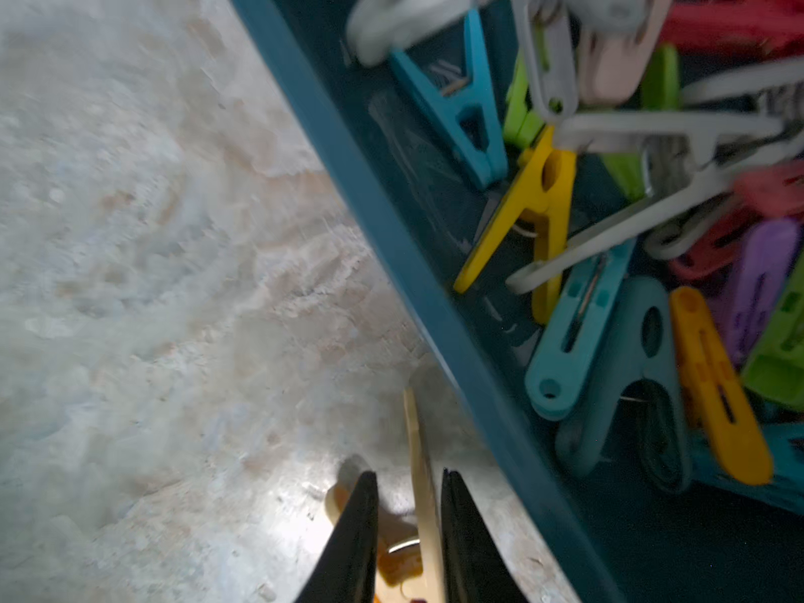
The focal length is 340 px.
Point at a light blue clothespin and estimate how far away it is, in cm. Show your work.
Pixel: (557, 373)
Edges: (541, 416), (601, 253)
Span in pixels = √((601 - 541)² + (416 - 253)²) = 174 px
True span ≈ 4.9 cm
Depth = focal length × true span / span in pixels = 340 × 4.9 / 174 = 9.6 cm
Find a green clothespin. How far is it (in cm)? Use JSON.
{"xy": [523, 124], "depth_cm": 10.3}
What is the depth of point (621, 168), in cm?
10.4
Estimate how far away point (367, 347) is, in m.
0.12
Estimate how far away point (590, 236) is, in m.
0.10
